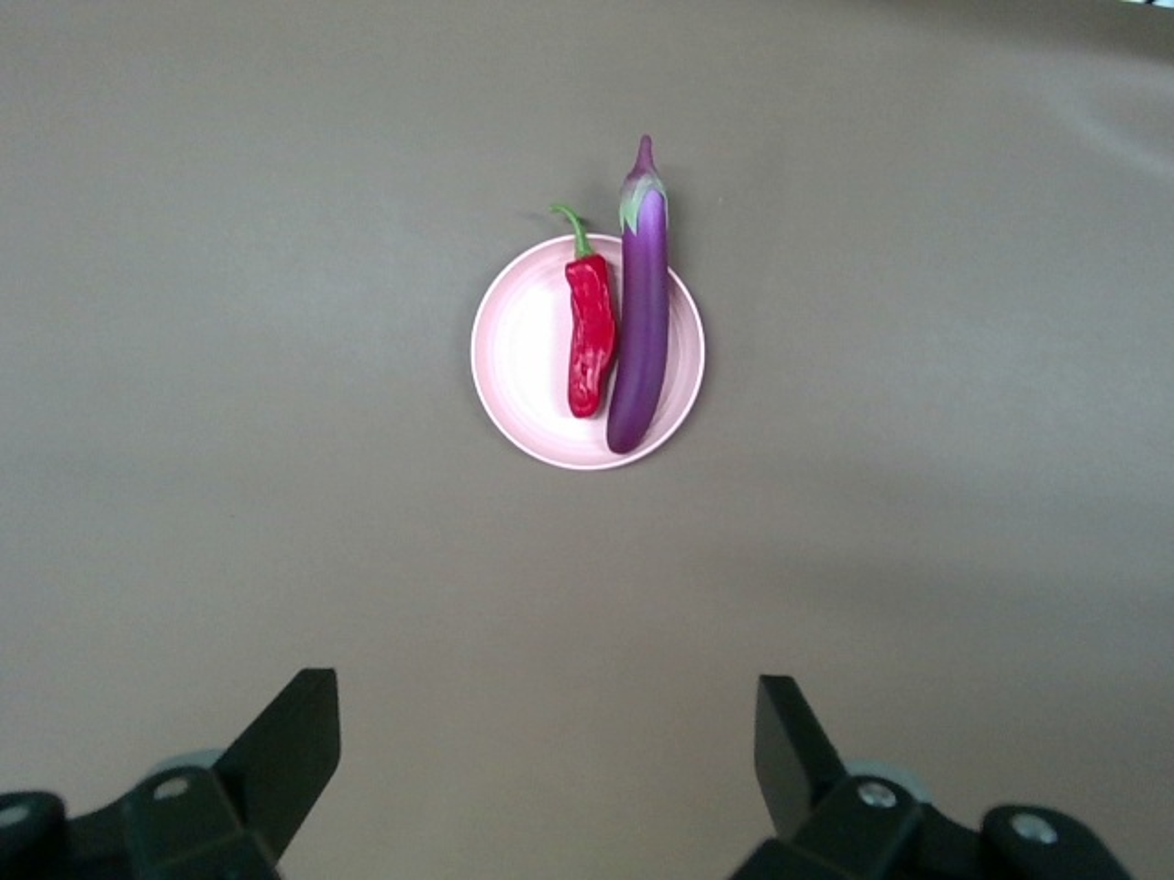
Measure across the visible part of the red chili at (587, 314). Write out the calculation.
Real size ~ 15.7 cm
Edge pixels: (580, 220), (595, 410)
Apparent size = sqrt((595 - 580)**2 + (410 - 220)**2) = 191 px
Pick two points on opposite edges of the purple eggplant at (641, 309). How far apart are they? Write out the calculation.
Real size ~ 24.3 cm
Edge pixels: (633, 449), (652, 145)
Apparent size = sqrt((652 - 633)**2 + (449 - 145)**2) = 305 px
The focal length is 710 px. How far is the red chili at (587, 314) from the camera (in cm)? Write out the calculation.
Distance from the camera = focal length * real size / apparent size = 710 * 15.7 / 191 = 58.4 cm
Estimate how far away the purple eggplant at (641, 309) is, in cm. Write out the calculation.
Distance from the camera = focal length * real size / apparent size = 710 * 24.3 / 305 = 56.6 cm
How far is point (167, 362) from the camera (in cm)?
65.0
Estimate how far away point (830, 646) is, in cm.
64.0
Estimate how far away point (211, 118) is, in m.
0.62
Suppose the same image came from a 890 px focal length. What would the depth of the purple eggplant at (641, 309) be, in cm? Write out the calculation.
Distance from the camera = focal length * real size / apparent size = 890 * 24.3 / 305 = 70.9 cm
